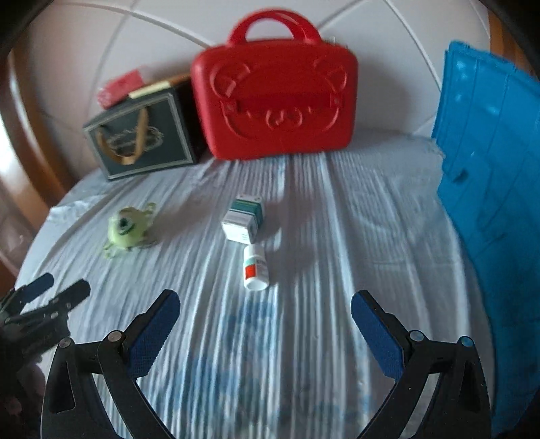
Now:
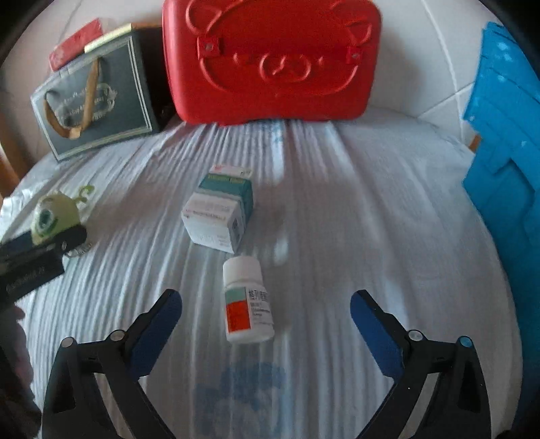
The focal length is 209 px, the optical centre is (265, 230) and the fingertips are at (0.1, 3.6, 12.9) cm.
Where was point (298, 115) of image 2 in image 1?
[297, 150]
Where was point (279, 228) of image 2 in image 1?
[278, 230]
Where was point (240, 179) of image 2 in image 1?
[254, 203]
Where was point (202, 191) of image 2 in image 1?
[232, 210]
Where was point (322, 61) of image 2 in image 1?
[311, 110]
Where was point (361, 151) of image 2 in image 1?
[343, 174]
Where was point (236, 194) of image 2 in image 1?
[252, 211]
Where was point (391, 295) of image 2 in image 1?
[345, 272]
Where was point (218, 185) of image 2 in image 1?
[241, 206]
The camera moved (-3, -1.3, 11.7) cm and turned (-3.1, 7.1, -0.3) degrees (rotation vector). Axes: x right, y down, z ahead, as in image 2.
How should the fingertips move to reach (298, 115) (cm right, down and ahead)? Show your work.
Match in image 1: (297, 150)
Lens distortion: too large to triangulate
Depth by eye ≈ 26.1 cm
Right of the camera ≈ 4.7 cm
Down from the camera ≈ -16.3 cm
Offset = (right, down, depth) - fingertips = (4.7, -16.3, 26.1) - (0.1, 3.6, 12.9) = (4.6, -19.9, 13.2) cm
Would closing now pinch that exact spot? no
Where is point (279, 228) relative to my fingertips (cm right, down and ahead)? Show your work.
Match in image 1: (278, 230)
Lens distortion: small
Without the rotation = (278, 230) rotated by (3.1, -7.1, 0.3) degrees = (252, 219)
Disparity in x = 252 - 279 = -27 px
Pixels from centre = 252 - 265 = -13 px
Depth = (focal length * move right - pixels from centre * move ahead) / disparity = (209 * (-3) - (-13) * 11.7) / (-27) = (-627 - (-152.1)) / (-27) = -474.9 / (-27) = 17.6 cm
Right of the camera = (x - centre x) * depth / focal length = (279 - 265) * 17.6 / 209 = 1.2 cm
Down from the camera = (y - centre y) * depth / focal length = (228 - 230) * 17.6 / 209 = -0.2 cm
Offset = (right, down, depth) - fingertips = (1.2, -0.2, 17.6) - (0.1, 3.6, 12.9) = (1.1, -3.8, 4.7) cm
Would closing now pinch that exact spot? no
